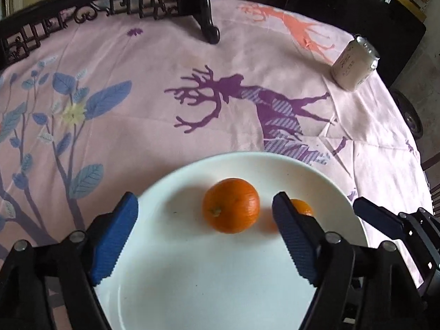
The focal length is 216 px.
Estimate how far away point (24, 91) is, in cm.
21.5
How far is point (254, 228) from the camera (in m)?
0.18
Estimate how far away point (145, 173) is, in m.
0.19
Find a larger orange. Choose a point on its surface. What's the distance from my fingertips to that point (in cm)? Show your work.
Where the fingertips would meet: pixel (203, 193), depth: about 13.1 cm
Larger orange: pixel (230, 206), depth: about 15.4 cm
Ahead = object depth - fingertip depth = 15.4 - 13.1 = 2.3 cm
Right of the fingertips: about 2.0 cm
Down from the fingertips: about 1.7 cm
Distance = sqrt(ahead^2 + right^2 + down^2) = sqrt(2.3^2 + 2.0^2 + 1.7^2) = 3.5 cm
